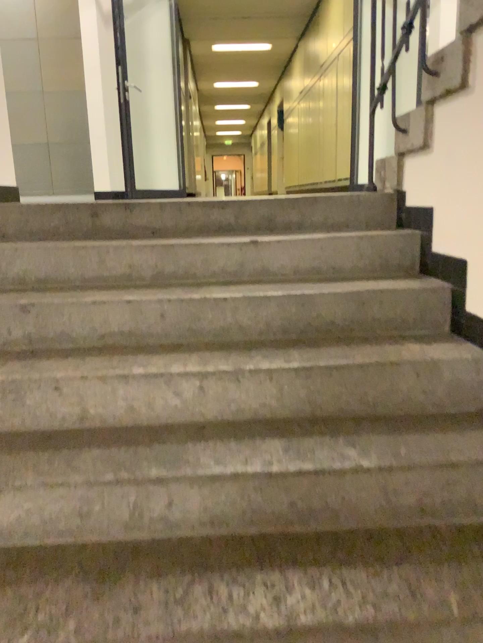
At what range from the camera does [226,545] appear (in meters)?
1.18

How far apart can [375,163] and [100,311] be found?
55.5 inches

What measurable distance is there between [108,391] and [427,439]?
89cm

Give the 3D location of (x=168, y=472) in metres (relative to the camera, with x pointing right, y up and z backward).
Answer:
(-0.17, -0.38, -1.27)

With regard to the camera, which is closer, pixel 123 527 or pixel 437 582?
pixel 437 582

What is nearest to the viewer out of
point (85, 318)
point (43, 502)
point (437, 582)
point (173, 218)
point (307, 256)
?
point (437, 582)

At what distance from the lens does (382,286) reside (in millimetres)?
1792

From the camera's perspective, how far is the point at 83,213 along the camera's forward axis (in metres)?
2.35

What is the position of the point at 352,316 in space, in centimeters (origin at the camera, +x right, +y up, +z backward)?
(38, -1, -183)

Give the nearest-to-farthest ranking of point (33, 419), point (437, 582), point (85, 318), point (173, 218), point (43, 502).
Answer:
1. point (437, 582)
2. point (43, 502)
3. point (33, 419)
4. point (85, 318)
5. point (173, 218)

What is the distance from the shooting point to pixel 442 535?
1.25 metres

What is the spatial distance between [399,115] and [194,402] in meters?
1.37

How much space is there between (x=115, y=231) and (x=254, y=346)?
86 centimetres

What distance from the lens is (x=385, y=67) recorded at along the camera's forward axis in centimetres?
213

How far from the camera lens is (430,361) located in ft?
5.28

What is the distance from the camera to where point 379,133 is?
2.32 m

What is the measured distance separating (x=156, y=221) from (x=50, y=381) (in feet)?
2.99

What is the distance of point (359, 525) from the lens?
4.26 ft

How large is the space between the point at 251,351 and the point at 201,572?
0.66 metres

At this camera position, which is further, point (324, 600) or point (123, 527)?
point (123, 527)

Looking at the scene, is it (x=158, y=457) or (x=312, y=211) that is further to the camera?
(x=312, y=211)

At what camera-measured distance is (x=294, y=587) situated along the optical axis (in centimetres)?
111

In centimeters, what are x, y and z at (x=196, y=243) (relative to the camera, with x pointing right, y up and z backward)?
(-17, 27, -202)
